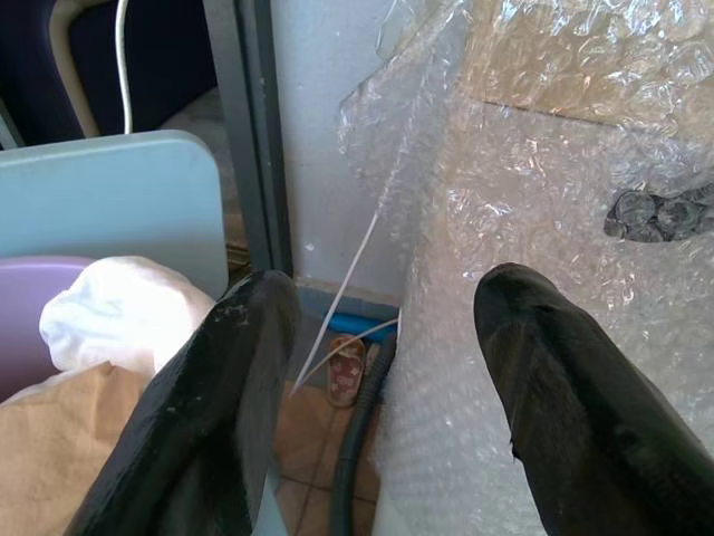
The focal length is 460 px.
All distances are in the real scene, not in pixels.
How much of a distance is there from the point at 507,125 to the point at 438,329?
100 millimetres

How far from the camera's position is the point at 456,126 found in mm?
155

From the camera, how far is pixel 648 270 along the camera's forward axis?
0.143 meters

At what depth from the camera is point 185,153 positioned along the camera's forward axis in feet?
1.275

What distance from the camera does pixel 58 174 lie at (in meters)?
0.355

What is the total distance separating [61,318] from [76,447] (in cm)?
12.3

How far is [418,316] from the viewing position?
0.728 ft

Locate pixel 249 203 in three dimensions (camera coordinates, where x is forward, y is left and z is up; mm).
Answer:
(883, 213, 123)

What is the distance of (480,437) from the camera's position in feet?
0.710

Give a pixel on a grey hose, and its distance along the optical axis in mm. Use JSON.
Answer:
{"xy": [357, 447], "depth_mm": 851}

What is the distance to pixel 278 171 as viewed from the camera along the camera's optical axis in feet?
2.790

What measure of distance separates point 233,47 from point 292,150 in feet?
0.681

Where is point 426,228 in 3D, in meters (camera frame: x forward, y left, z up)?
(0.194, -0.029, 0.016)

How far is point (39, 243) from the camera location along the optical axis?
14.57 inches

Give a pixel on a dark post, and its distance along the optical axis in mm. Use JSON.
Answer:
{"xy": [251, 134], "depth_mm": 785}

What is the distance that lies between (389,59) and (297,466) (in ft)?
2.735

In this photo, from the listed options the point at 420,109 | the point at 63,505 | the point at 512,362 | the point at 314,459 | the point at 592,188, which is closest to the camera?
the point at 512,362

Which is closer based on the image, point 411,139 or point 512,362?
point 512,362

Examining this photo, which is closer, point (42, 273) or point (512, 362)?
point (512, 362)

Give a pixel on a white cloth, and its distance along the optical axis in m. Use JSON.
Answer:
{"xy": [123, 314], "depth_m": 0.326}
